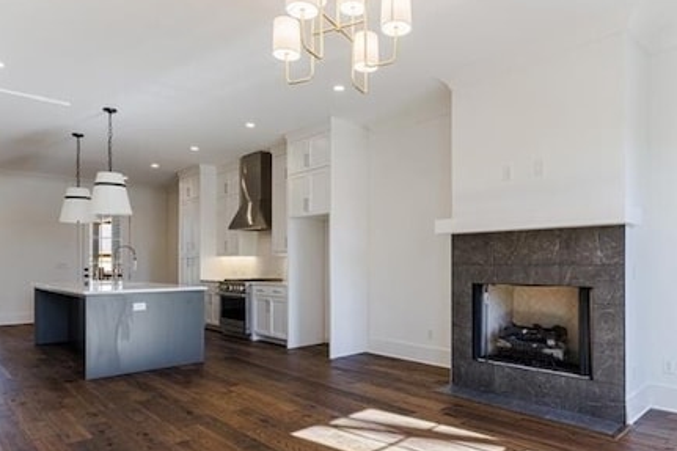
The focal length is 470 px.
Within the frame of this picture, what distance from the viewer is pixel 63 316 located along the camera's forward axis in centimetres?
724

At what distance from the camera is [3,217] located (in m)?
9.56

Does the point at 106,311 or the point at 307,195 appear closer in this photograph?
the point at 106,311

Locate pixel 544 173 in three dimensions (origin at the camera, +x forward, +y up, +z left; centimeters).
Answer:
(380, 43, -172)

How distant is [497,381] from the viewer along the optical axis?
392cm

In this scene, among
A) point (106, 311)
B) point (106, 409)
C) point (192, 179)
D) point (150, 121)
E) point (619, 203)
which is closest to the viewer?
point (619, 203)

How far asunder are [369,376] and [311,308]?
2.06 m

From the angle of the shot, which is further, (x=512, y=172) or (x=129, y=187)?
(x=129, y=187)

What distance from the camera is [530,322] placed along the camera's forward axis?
13.6 ft

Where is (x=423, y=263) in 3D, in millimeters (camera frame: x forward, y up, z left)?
(5431, -457, -1019)

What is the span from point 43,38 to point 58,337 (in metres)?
4.84

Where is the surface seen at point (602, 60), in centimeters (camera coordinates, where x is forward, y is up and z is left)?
(352, 125, -203)

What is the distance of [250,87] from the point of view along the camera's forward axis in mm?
4932

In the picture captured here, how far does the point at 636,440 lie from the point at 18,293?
10616 millimetres

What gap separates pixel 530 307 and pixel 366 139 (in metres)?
3.17

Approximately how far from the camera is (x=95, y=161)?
337 inches

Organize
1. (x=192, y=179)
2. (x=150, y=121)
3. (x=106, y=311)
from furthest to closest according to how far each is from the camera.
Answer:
1. (x=192, y=179)
2. (x=150, y=121)
3. (x=106, y=311)

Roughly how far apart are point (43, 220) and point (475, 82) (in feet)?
30.2

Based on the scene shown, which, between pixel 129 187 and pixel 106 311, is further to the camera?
pixel 129 187

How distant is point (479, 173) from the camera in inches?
168

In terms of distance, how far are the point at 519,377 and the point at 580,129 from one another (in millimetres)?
2094

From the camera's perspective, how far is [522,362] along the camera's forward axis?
12.7 feet

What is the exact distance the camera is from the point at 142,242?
425 inches
